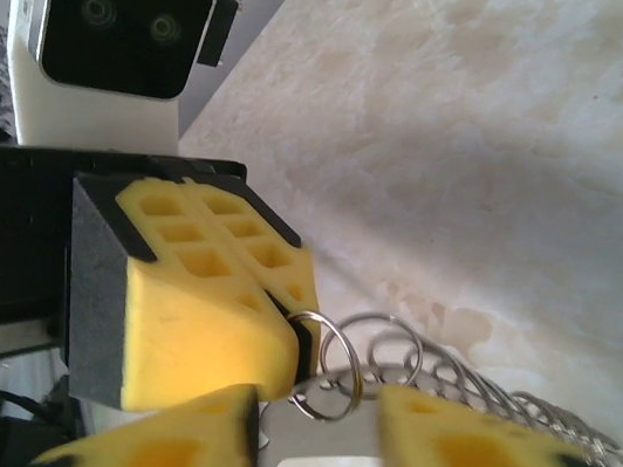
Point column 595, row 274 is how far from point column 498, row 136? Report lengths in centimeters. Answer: 11.5 centimeters.
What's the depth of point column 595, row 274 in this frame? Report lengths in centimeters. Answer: 22.2 centimeters.
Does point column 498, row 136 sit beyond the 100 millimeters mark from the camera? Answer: Yep.
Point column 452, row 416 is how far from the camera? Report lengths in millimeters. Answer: 75 millimeters.
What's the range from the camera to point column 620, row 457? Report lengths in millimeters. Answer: 183 millimeters.
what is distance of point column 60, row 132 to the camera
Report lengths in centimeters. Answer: 13.3 centimeters.
